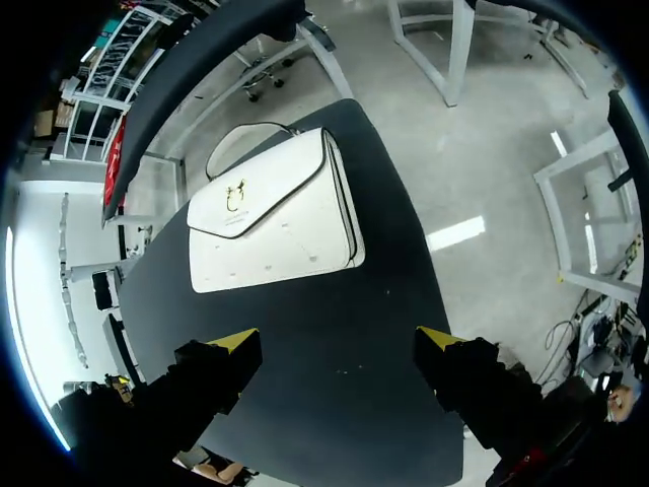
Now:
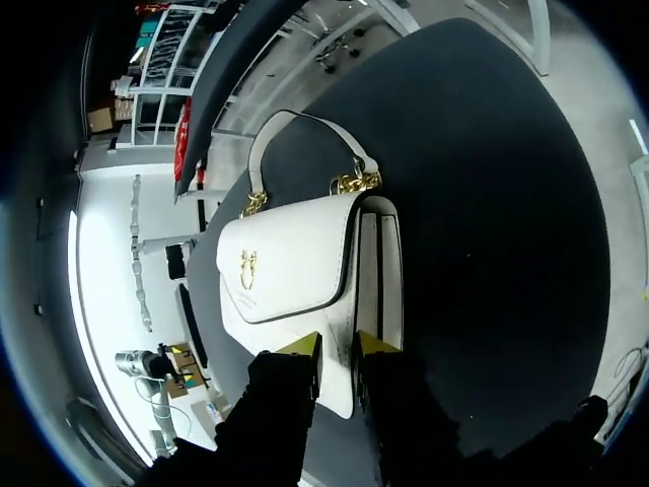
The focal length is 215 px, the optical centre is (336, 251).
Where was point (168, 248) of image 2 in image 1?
[95, 275]
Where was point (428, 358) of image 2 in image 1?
[318, 327]
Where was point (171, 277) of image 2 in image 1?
[100, 307]
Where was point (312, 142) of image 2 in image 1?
hidden
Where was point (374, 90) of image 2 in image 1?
hidden
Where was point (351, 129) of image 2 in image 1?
hidden
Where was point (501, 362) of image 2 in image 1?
[363, 322]
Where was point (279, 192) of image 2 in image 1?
hidden
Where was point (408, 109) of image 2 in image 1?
hidden
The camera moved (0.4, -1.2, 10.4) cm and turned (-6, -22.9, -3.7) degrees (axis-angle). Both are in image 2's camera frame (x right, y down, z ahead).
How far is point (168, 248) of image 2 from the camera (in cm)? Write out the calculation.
Same point in image 1: (95, 275)
Lens distortion: too large to triangulate
Estimated depth ~ 150.3 cm
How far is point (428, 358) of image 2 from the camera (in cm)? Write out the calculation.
Same point in image 1: (318, 327)
Lens distortion: too large to triangulate
Estimated depth ~ 12.8 cm
